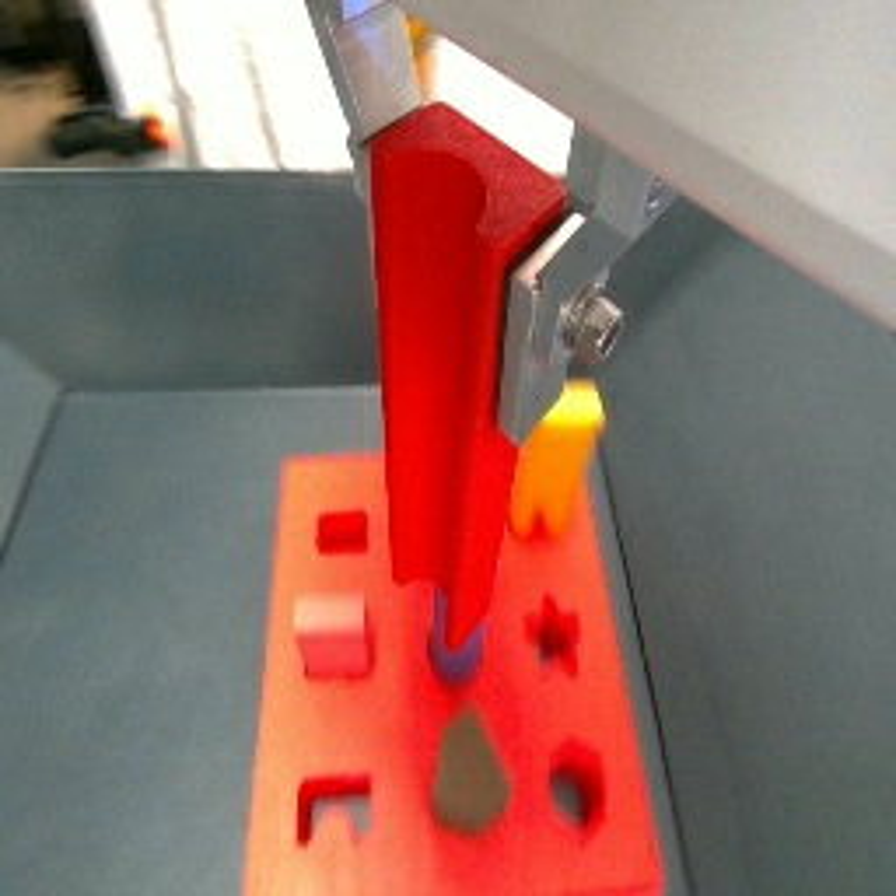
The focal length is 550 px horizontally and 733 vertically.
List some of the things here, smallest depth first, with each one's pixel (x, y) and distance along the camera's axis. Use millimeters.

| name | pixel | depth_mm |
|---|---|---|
| red shape sorting board | [341, 771] | 319 |
| yellow plastic block | [554, 456] | 343 |

